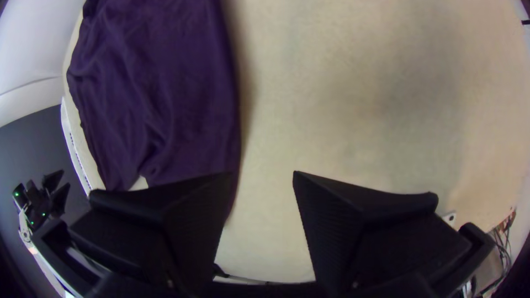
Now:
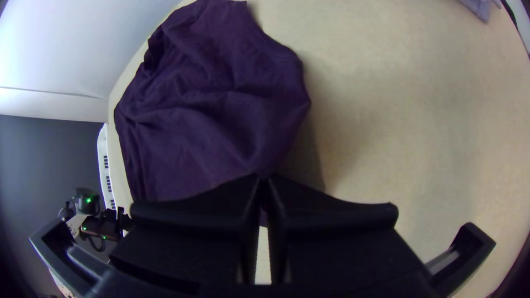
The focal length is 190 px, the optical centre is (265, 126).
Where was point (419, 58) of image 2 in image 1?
out of view
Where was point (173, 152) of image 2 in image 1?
[113, 88]
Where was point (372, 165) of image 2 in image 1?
[317, 36]
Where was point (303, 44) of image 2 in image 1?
out of view
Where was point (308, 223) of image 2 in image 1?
on the gripper
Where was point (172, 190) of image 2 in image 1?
[119, 131]
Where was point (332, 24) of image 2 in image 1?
out of view
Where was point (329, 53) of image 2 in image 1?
out of view
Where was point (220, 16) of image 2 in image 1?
out of view
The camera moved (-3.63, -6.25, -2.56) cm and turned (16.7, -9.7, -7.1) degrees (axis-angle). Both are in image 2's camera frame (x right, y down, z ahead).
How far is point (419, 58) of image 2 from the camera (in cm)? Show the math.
In image 1: out of view, so can't triangulate
Depth by eye ≈ 13.7 cm
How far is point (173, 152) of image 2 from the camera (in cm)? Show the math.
In image 1: (113, 88)
Lens distortion: too large to triangulate
Depth by eye ≈ 31.2 cm
